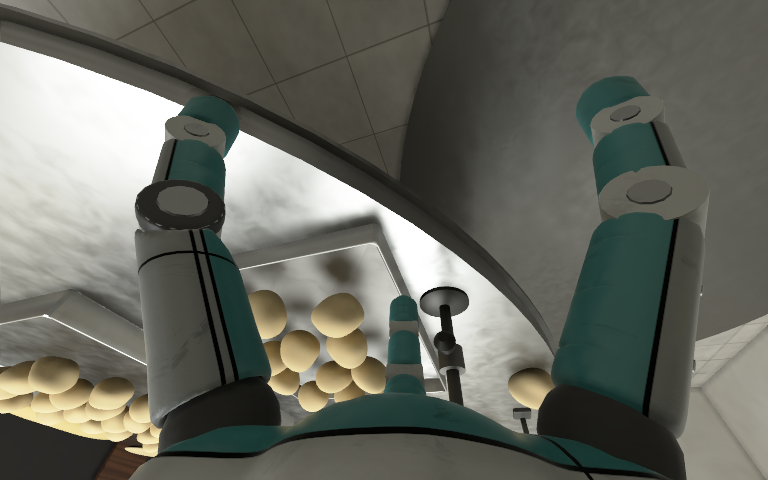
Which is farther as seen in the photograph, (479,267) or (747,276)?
(747,276)

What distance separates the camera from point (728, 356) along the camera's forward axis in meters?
2.38

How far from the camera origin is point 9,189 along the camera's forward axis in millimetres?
440

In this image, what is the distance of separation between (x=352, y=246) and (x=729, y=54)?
1472 mm

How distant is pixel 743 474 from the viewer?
2.36 m

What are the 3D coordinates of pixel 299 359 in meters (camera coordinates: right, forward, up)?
(-0.168, 0.565, -0.237)

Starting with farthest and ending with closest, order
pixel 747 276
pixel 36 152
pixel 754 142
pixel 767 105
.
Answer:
pixel 747 276
pixel 754 142
pixel 767 105
pixel 36 152

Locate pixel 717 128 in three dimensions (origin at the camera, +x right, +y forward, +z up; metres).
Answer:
(1.321, 1.127, 0.442)

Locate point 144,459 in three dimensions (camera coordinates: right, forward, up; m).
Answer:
(-1.994, 2.369, -1.828)

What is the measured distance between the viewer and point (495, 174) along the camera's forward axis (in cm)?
131.2

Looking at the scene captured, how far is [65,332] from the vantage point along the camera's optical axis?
0.76 metres

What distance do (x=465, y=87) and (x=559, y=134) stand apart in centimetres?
45.1

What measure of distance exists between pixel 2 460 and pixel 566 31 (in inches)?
143.61

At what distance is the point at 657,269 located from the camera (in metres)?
0.05

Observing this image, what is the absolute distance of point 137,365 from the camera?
890mm

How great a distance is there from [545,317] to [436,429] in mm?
2445

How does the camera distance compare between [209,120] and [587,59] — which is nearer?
[209,120]

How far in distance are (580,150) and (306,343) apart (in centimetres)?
132.4

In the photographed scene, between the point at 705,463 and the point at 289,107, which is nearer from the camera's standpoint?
the point at 289,107

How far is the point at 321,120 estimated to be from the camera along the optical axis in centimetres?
119.1

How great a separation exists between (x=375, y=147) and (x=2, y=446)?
2883 mm

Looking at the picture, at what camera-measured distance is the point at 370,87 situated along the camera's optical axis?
1.09 meters

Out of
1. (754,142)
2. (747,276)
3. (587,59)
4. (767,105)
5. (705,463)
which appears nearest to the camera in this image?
(587,59)
